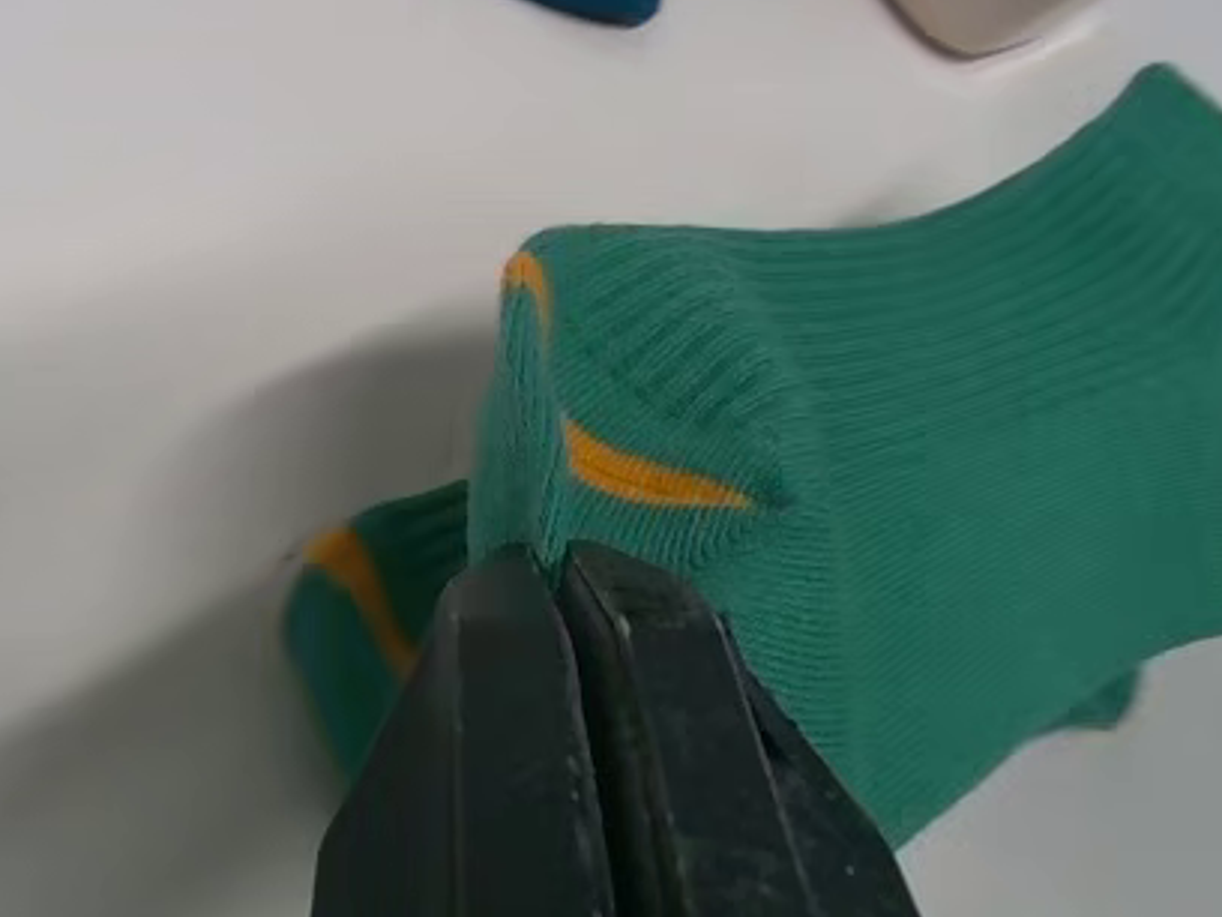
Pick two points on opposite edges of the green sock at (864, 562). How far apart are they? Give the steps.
Real size ~ 7.7 cm
Opposite edges: (776, 236), (933, 817)
Apparent size = sqrt((933 - 776)**2 + (817 - 236)**2) = 602 px
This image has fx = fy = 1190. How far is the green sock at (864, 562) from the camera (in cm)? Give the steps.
Depth = focal length * real size / apparent size = 1190 * 7.7 / 602 = 15.2 cm
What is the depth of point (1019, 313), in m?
0.176
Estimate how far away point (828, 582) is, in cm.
14.1
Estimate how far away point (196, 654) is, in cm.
15.1
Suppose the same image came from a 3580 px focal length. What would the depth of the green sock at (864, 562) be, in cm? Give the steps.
Depth = focal length * real size / apparent size = 3580 * 7.7 / 602 = 45.8 cm
